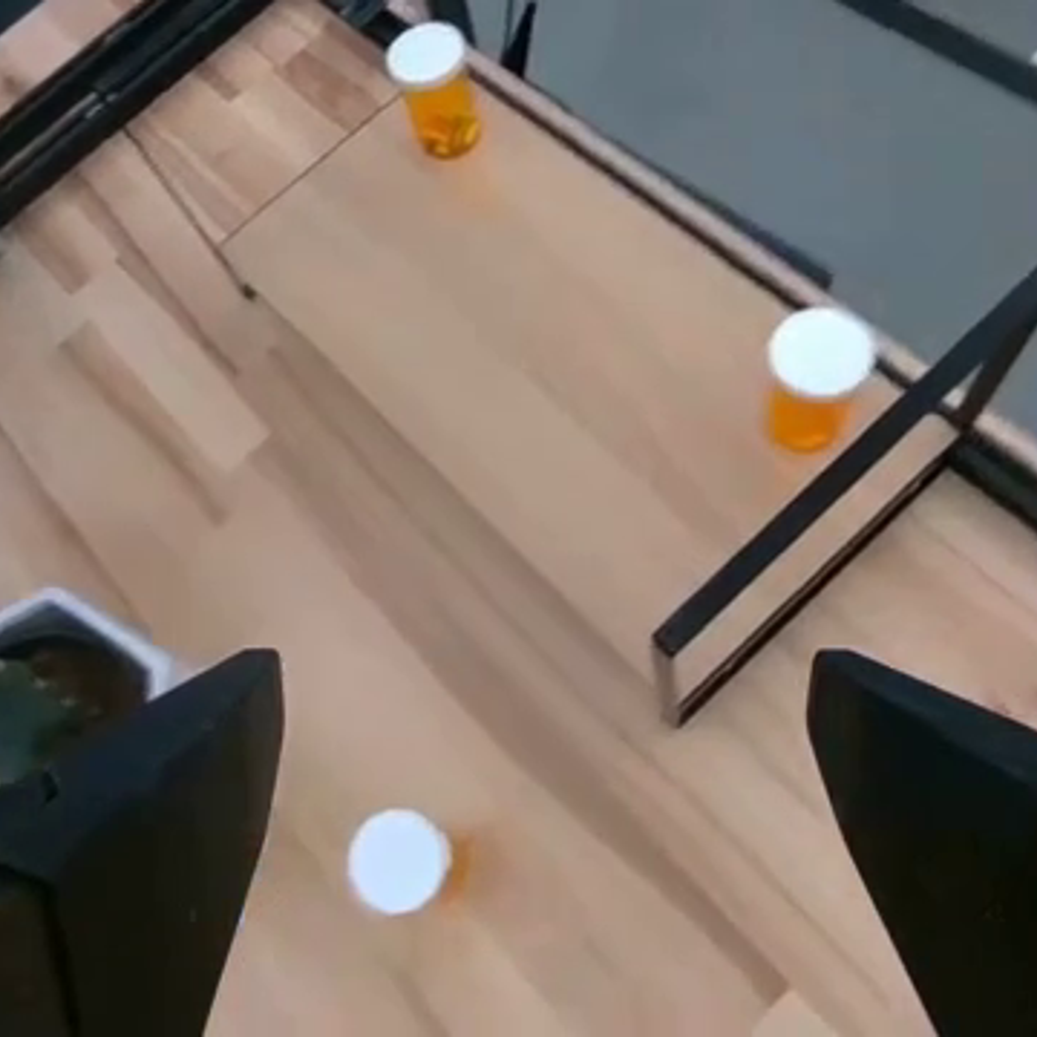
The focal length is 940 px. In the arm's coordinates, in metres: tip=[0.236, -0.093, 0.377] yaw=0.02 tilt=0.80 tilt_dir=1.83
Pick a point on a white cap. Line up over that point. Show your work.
White cap: at (825, 349)
Spot straight below the gripper: (678, 872)
Gap right in the picture ~ 0.087 m
Gap up in the picture ~ 0.210 m
Picture right, in the arm's axes = (cos(yaw), sin(yaw)) = (cos(0.02), sin(0.02)) = (1.000, 0.020)
Picture up, in the arm's axes = (-sin(yaw), cos(yaw)) = (-0.020, 1.000)
Move = gap right * picture right + gap up * picture up = 0.087 * (1.000, 0.020) + 0.210 * (-0.020, 1.000) = (0.083, 0.212) m
Goal = tip + move = (0.236, -0.093) + (0.083, 0.212) = (0.319, 0.119) m
Length of the move = sqrt(0.083**2 + 0.212**2) = 0.228 m
Lined up before moving (within 0.02 m)? 0.228 >= 0.02, so no
